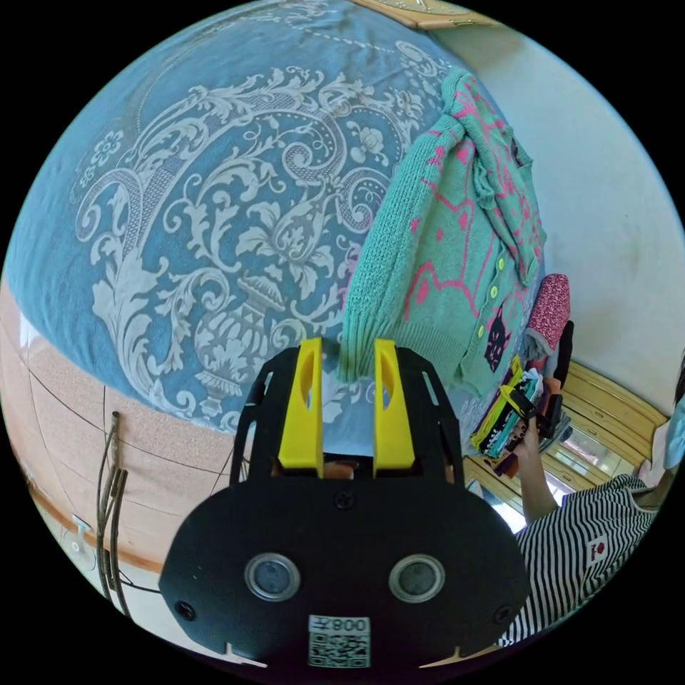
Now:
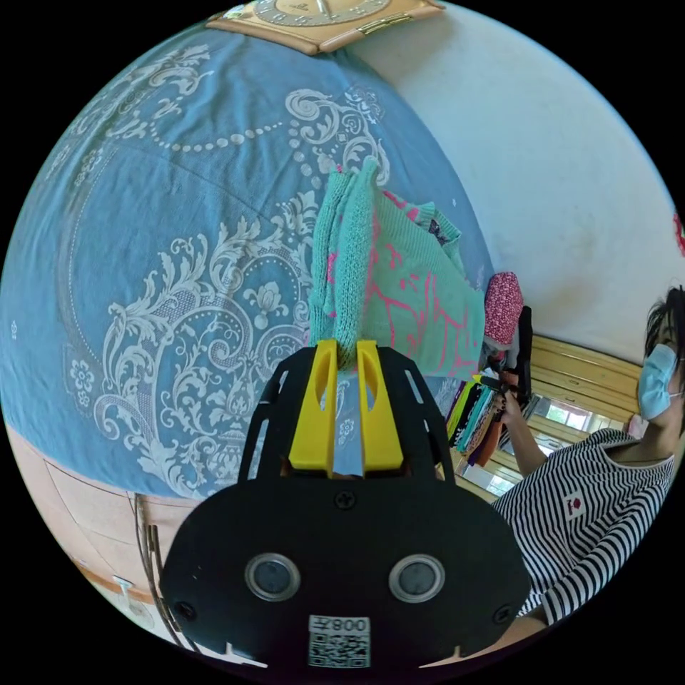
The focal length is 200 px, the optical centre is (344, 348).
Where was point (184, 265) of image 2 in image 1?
[295, 80]
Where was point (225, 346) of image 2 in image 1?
[307, 154]
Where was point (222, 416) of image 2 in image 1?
[259, 242]
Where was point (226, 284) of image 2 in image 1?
[333, 106]
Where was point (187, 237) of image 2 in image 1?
[305, 69]
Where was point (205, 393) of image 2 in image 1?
[252, 196]
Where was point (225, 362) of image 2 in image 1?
[300, 171]
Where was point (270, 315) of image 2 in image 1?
[368, 154]
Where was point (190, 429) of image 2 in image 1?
[198, 244]
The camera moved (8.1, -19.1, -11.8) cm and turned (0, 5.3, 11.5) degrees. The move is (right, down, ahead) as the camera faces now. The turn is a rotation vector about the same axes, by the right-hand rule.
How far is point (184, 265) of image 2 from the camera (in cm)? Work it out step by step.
Same point in image 1: (295, 80)
Lens distortion: too large to triangulate
Estimated depth ~ 19.8 cm
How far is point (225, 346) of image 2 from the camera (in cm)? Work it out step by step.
Same point in image 1: (307, 154)
Lens distortion: too large to triangulate
Estimated depth ~ 26.1 cm
